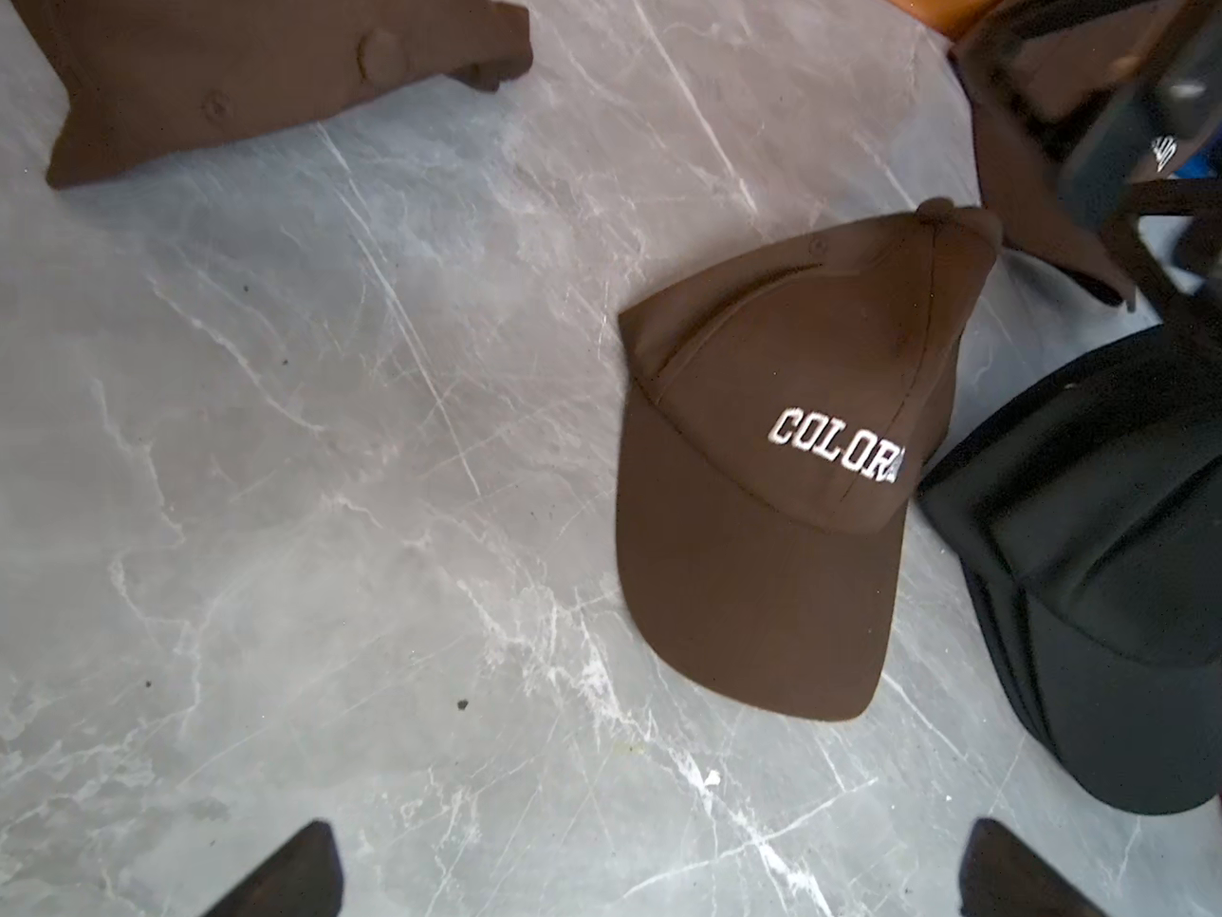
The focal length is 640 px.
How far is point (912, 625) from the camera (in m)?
0.348
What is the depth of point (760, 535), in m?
0.287
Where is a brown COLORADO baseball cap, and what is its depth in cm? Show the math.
Position in the image: (787, 356)
Edges: (628, 391), (918, 471)
Size in pixels = √((918 − 628)² + (471 − 391)²) = 301 px
True size ≈ 13.9 cm
Distance from the camera = focal length × true size ÷ size in pixels = 640 × 13.9 ÷ 301 = 29.6 cm
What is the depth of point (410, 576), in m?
0.258
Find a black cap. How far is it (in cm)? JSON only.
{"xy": [1104, 507], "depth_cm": 31.5}
